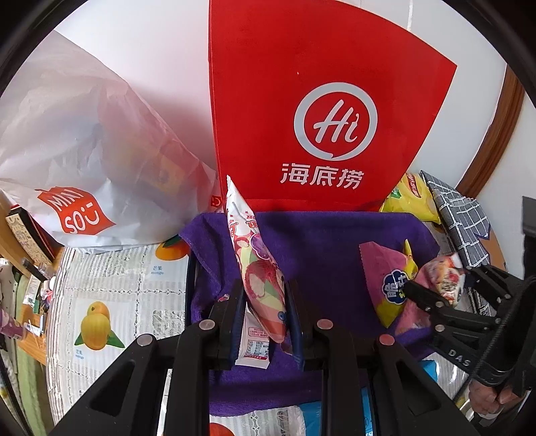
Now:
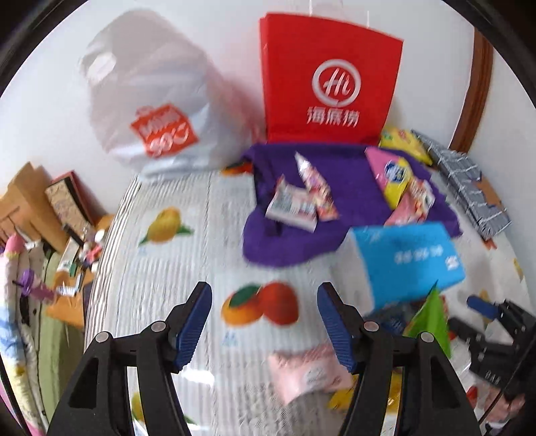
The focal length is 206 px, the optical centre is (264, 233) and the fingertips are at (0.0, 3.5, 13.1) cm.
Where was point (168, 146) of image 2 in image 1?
[82, 226]
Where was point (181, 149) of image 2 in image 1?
[97, 231]
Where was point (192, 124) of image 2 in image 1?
[99, 205]
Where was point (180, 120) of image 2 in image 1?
[85, 198]
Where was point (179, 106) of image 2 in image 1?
[73, 185]
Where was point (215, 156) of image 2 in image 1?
[145, 235]
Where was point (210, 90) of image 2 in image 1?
[110, 154]
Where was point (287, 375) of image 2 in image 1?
out of view
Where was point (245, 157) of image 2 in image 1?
[184, 238]
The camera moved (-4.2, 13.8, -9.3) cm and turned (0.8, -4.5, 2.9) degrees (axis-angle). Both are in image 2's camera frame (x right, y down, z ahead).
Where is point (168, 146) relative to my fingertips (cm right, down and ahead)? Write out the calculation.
In image 1: (82, 226)
Lens distortion: too large to triangulate
Depth ≈ 27.3 cm
Right of the camera ≈ -14.9 cm
Down from the camera ≈ -13.3 cm
From the fingertips = (right, down, depth) - fingertips = (-14.9, -13.3, 27.3) - (0.0, 3.5, 13.1) = (-14.9, -16.8, 14.2) cm
Between the fingers? no
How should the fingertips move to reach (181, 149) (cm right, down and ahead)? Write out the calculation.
In image 1: (97, 231)
Lens distortion: too large to triangulate
Depth ≈ 28.2 cm
Right of the camera ≈ -12.9 cm
Down from the camera ≈ -13.0 cm
From the fingertips = (right, down, depth) - fingertips = (-12.9, -13.0, 28.2) - (0.0, 3.5, 13.1) = (-12.9, -16.5, 15.1) cm
Between the fingers? no
